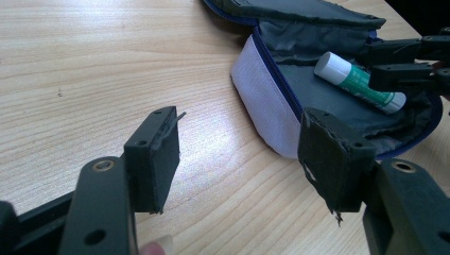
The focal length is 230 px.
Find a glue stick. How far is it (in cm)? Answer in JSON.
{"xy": [362, 81], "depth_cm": 23.0}
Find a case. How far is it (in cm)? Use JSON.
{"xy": [276, 106], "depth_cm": 16.3}
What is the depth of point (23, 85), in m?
0.137
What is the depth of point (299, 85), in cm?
22.2
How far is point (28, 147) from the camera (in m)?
0.123
